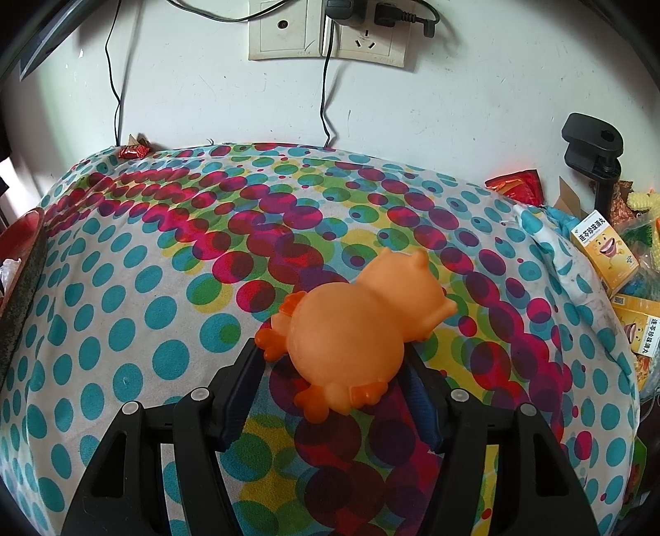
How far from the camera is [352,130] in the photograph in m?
0.257

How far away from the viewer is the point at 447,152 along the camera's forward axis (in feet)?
0.819

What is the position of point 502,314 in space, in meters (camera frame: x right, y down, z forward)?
(0.121, 0.024, 0.146)

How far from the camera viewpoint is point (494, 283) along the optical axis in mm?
163

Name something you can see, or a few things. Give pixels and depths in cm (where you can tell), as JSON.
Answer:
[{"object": "orange rubber animal toy", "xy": [354, 325], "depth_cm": 8.7}, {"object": "black clamp", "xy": [594, 152]}, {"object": "dotted bedspread", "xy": [144, 288], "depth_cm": 14.3}]

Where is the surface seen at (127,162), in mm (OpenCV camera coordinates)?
(-317, -186, 273)

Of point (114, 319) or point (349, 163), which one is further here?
point (349, 163)

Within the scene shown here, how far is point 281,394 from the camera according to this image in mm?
112

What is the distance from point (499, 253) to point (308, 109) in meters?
0.252

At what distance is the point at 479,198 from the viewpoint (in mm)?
240

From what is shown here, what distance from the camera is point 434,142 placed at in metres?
0.245

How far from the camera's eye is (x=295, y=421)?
10.4 cm

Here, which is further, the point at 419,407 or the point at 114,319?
the point at 114,319

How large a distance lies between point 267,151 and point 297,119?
5.3cm

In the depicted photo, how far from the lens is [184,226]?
0.184 m

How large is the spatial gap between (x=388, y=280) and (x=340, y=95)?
0.239m

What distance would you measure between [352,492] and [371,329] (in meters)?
0.077

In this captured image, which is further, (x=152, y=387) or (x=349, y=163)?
(x=349, y=163)
